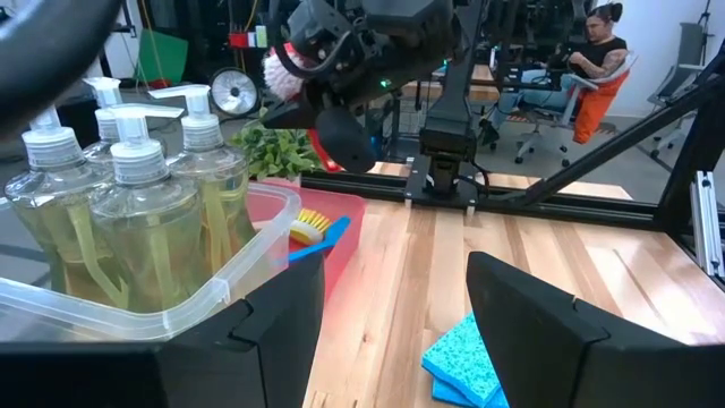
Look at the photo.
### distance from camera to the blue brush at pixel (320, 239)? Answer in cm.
51.0 cm, roughly.

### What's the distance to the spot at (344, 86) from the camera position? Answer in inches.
That's 12.9 in.

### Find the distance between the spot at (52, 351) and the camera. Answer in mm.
35 mm or so.

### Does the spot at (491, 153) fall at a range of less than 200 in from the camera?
Yes.

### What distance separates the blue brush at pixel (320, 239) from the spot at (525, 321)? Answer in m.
It's about 0.446 m.

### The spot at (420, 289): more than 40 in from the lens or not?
No.

